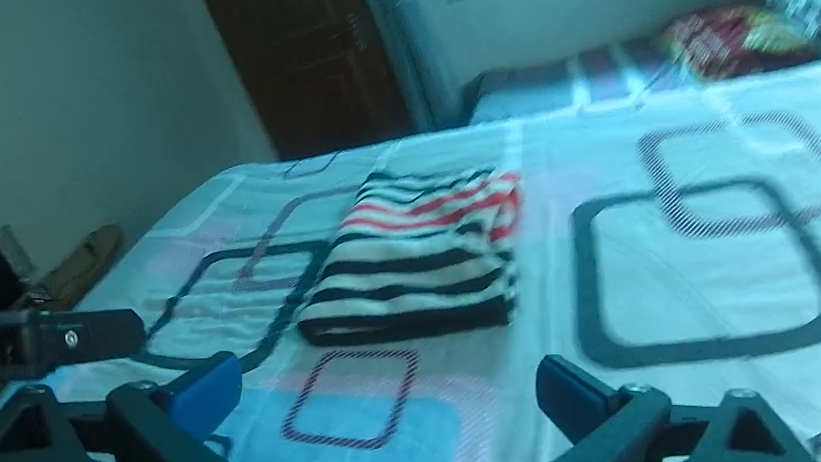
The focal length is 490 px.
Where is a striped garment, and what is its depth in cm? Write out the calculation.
Position in the image: (420, 264)
Opposite edges: (324, 260), (514, 252)
Size in pixels = √((514 - 324)² + (260 - 252)²) = 190 px
True size ≈ 20.1 cm
Depth = focal length × true size / size in pixels = 490 × 20.1 / 190 = 51.8 cm
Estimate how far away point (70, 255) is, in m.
1.49
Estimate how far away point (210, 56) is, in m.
2.22
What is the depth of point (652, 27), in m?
1.73
